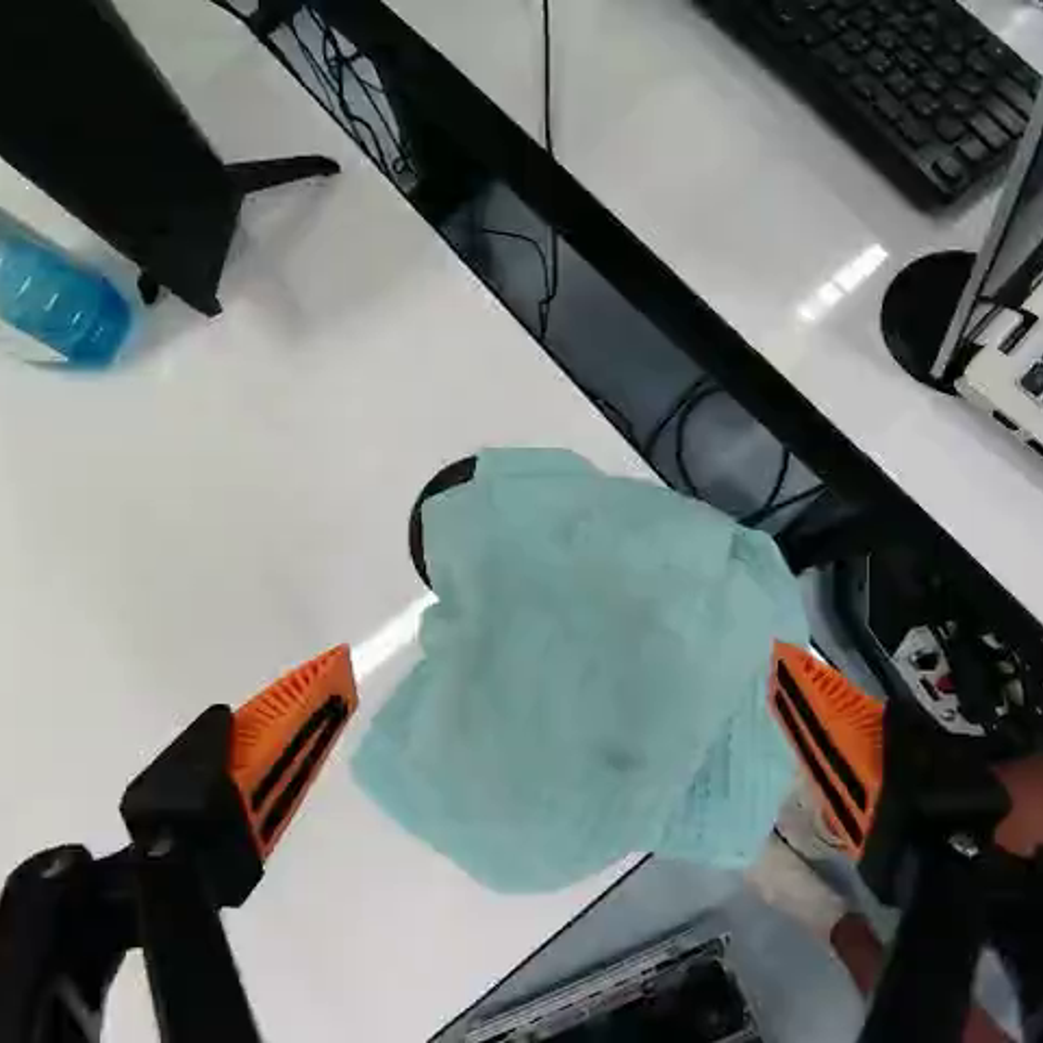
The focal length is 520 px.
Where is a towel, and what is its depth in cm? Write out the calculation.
Location: (600, 652)
Opposite edges: (541, 891), (645, 480)
Size in pixels = √((645 - 541)² + (891 - 480)²) = 424 px
Actual size ≈ 20.8 cm
Distance = focal length × actual size / size in pixels = 520 × 20.8 / 424 = 25.5 cm
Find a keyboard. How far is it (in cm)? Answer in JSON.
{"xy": [885, 90], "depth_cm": 29.1}
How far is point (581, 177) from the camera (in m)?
0.32
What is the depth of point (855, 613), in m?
0.97
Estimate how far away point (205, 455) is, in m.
0.32
